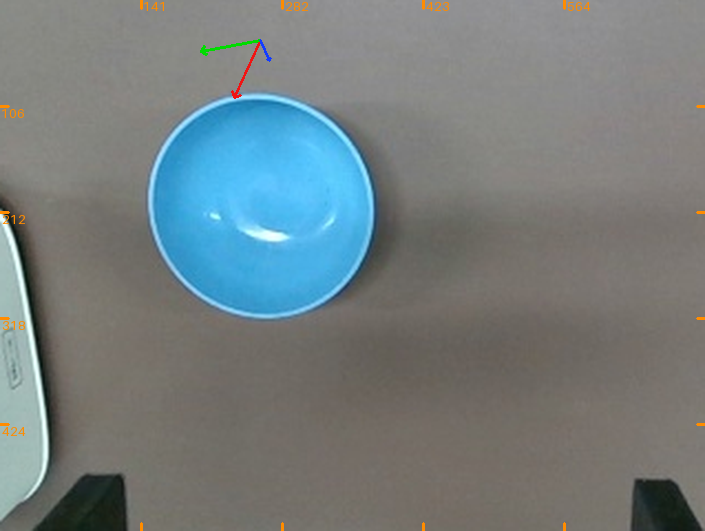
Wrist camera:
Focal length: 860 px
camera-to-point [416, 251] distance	22.1 inches
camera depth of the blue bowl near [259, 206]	21.9 inches
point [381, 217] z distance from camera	22.0 inches
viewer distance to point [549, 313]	22.1 inches
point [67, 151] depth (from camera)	22.8 inches
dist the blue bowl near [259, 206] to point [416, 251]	4.1 inches
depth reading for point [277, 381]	23.6 inches
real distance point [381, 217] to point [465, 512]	8.4 inches
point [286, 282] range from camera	21.3 inches
